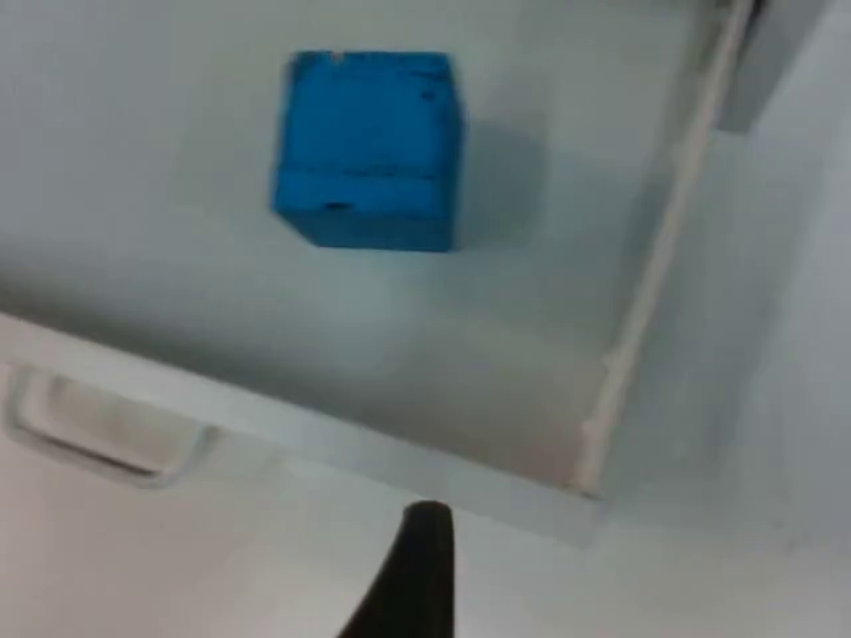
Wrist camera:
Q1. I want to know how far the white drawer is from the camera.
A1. 30.6 cm.

